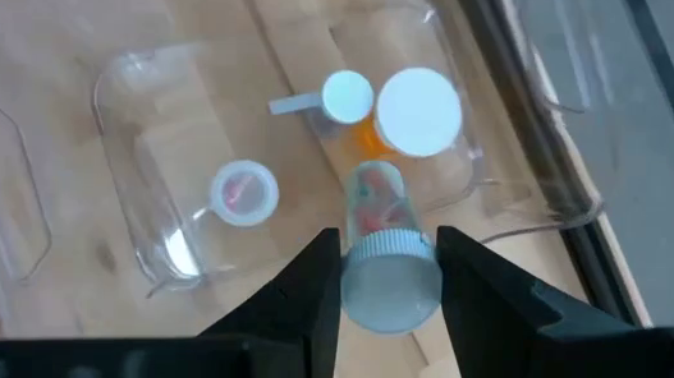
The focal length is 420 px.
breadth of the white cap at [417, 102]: 4.3 centimetres
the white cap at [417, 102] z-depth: 20.8 centimetres
